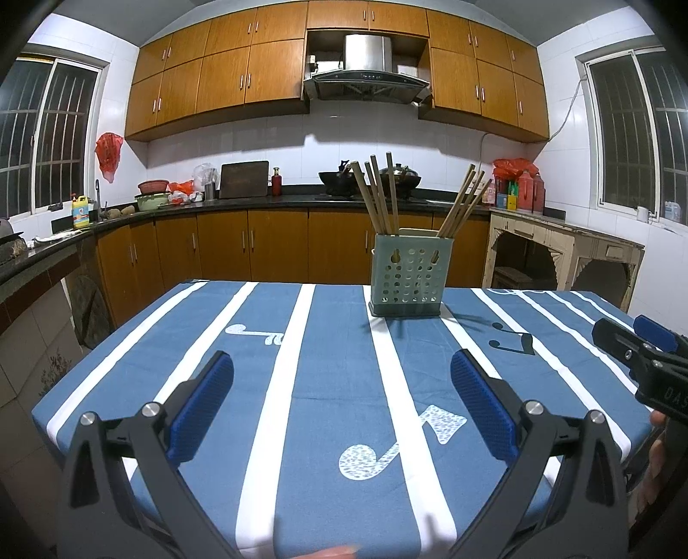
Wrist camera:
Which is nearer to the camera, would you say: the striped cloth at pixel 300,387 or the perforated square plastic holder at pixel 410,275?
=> the striped cloth
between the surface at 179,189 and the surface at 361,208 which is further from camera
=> the surface at 179,189
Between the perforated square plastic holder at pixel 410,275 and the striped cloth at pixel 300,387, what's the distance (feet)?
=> 0.8 feet
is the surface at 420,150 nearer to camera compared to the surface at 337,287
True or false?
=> false
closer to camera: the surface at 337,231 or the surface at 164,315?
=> the surface at 164,315
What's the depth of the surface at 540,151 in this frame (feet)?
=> 5.4 feet
